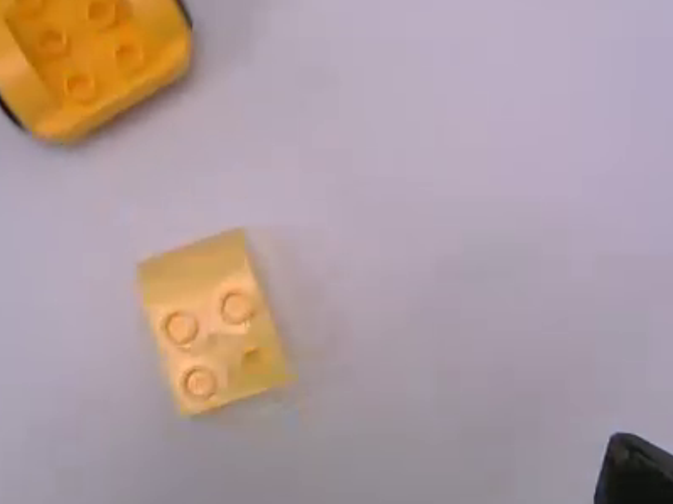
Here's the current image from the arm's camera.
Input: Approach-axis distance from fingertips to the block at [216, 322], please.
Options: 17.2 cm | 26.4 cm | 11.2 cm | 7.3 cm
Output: 7.3 cm
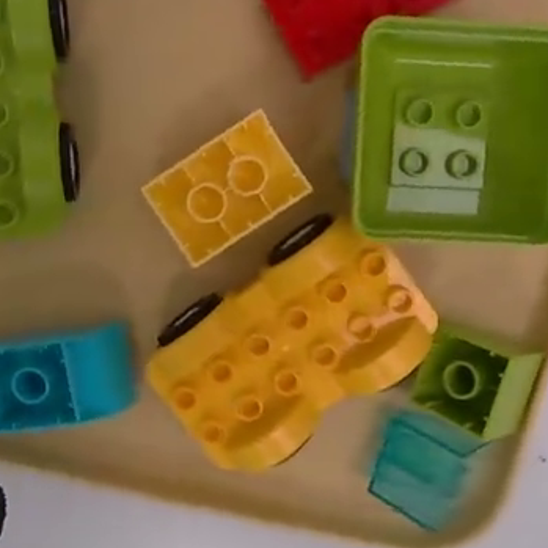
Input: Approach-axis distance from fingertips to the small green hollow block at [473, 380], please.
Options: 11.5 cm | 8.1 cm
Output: 11.5 cm
